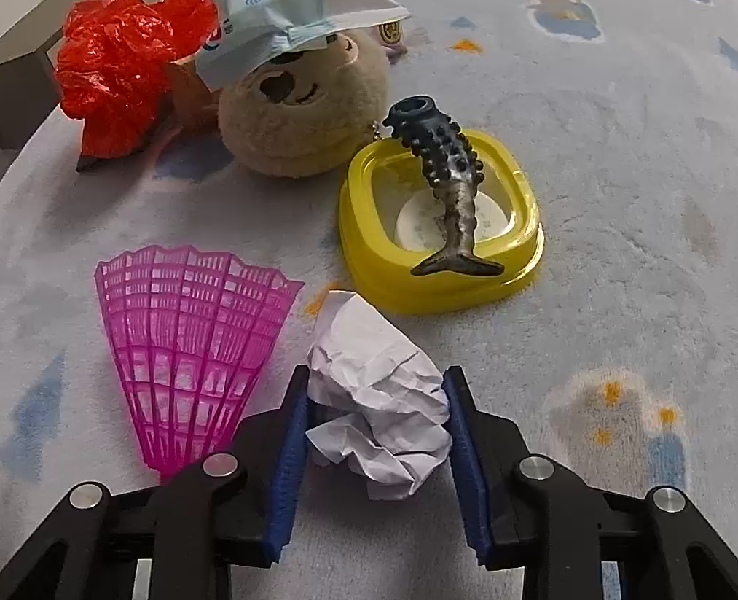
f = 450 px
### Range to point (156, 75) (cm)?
16.6 cm

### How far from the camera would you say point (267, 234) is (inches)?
6.5 in

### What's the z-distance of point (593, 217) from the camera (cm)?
15.7 cm

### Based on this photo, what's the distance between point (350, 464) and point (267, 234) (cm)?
9.6 cm

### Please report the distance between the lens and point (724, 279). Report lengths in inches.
5.4 in

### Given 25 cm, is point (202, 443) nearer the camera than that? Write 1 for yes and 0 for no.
1

